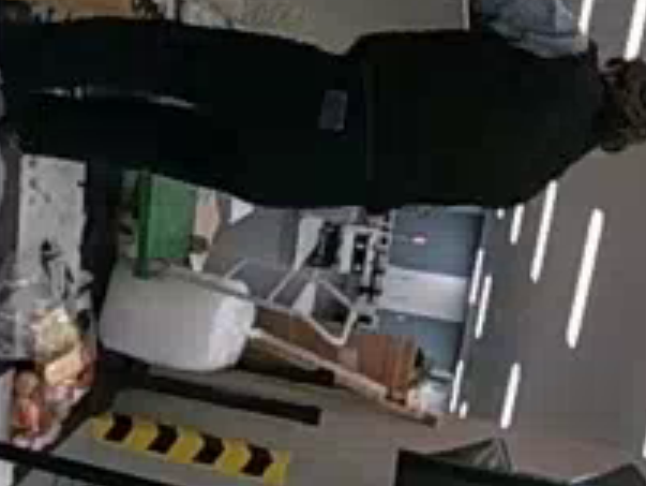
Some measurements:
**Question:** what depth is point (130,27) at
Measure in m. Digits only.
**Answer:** 1.626

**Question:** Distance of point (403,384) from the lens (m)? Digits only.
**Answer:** 3.194

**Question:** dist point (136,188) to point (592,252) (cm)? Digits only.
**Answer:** 491.7

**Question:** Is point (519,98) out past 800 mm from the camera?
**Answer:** Yes.

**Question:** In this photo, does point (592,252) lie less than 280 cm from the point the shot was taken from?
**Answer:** No.

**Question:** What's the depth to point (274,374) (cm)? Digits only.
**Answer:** 303.3

